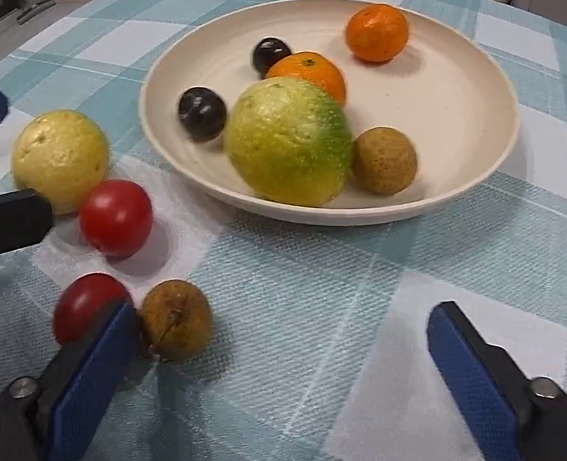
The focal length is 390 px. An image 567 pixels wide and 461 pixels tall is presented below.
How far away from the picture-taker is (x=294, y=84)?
0.133 meters

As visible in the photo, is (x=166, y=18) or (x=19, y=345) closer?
(x=19, y=345)

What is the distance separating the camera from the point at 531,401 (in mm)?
62

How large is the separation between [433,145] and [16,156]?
0.646 ft

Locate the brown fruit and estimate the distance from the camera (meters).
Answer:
[176,319], 0.112 meters

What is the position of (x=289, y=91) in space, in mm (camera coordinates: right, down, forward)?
(2, -48, 131)

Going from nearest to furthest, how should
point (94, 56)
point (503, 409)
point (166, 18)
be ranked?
point (503, 409)
point (94, 56)
point (166, 18)

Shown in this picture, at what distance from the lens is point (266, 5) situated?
0.239m

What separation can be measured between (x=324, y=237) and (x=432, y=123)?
0.093 m

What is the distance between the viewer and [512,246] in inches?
5.84

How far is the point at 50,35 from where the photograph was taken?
1.058 feet

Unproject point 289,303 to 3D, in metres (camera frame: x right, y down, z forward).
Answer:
(0.002, 0.027, 0.142)

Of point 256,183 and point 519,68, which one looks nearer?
point 256,183

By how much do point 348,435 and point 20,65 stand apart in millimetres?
396

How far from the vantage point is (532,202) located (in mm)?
161

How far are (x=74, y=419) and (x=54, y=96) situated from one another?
25.7 cm

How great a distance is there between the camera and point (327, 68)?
170 mm

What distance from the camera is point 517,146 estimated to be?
0.603 feet
